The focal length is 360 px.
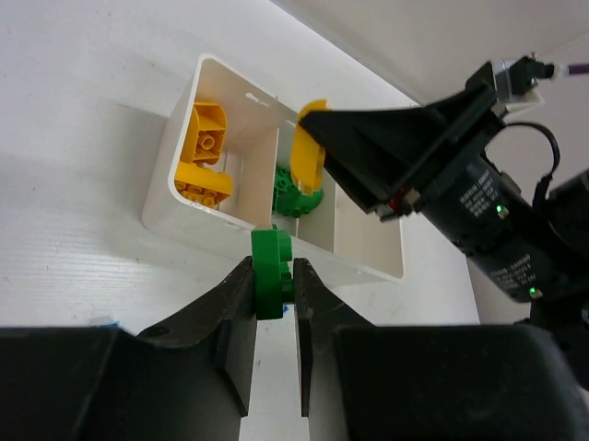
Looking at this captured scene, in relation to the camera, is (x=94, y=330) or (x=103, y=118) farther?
(x=103, y=118)

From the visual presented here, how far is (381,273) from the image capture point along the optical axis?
37.4 cm

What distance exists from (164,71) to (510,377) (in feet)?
1.378

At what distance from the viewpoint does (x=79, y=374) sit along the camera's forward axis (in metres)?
0.031

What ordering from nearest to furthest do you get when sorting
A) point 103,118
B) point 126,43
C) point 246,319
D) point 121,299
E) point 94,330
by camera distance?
1. point 94,330
2. point 246,319
3. point 121,299
4. point 103,118
5. point 126,43

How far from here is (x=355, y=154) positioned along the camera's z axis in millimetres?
238

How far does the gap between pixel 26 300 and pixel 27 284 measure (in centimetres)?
1.1

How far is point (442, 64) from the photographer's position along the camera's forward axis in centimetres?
75.7

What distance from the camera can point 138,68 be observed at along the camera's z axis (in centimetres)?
36.2

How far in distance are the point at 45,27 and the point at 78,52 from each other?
28 millimetres

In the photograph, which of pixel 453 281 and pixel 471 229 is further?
pixel 453 281

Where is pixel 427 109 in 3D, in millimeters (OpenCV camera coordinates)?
(86, -73, 234)

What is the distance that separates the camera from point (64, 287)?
264mm

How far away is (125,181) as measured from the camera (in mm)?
319

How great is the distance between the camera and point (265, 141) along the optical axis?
0.382m

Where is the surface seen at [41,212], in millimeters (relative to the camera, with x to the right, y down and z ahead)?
(-190, -6, 269)

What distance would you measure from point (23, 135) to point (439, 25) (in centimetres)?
67.3

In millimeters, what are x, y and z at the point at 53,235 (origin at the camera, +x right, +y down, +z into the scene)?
(-182, 11, 270)

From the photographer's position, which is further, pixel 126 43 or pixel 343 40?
pixel 343 40

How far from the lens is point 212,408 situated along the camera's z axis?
65mm

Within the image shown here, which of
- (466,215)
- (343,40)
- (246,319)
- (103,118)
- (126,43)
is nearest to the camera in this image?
(246,319)

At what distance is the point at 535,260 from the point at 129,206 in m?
0.316

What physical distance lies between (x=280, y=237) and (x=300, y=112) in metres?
0.146
